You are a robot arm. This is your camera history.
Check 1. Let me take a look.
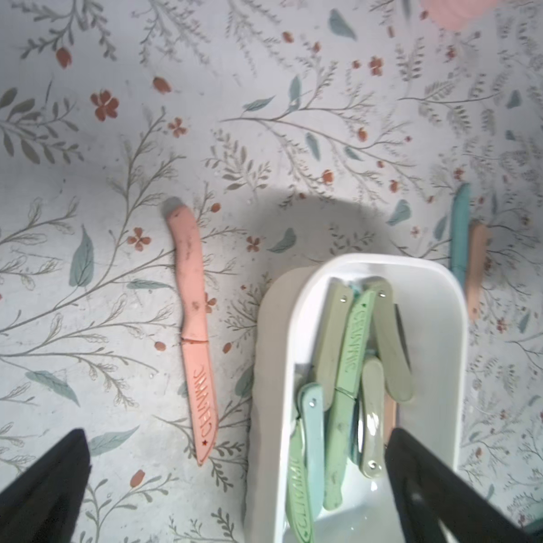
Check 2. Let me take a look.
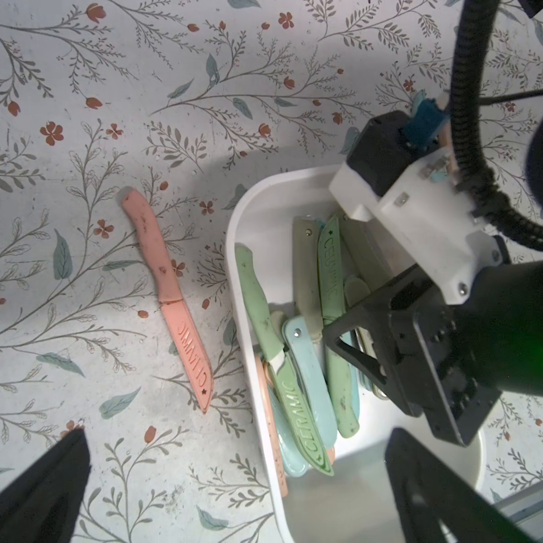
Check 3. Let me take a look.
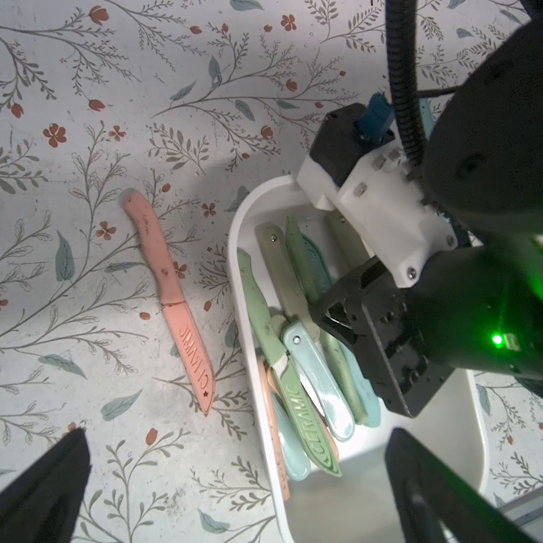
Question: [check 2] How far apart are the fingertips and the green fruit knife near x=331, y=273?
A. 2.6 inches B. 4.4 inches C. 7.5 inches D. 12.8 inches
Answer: C.

